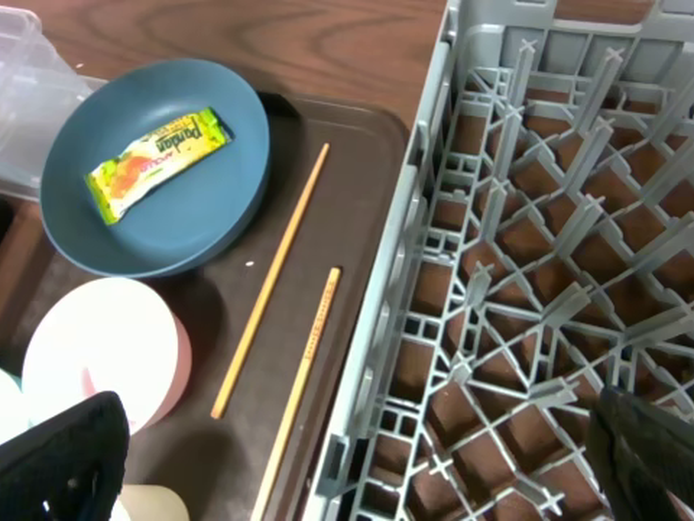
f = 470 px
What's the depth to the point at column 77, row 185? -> approximately 41.3 centimeters
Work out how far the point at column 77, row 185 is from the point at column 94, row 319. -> approximately 12.9 centimeters
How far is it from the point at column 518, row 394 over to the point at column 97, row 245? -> approximately 34.7 centimeters
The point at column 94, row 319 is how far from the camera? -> approximately 36.5 centimeters
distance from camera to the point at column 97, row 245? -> approximately 39.1 centimeters
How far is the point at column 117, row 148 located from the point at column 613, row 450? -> approximately 45.9 centimeters
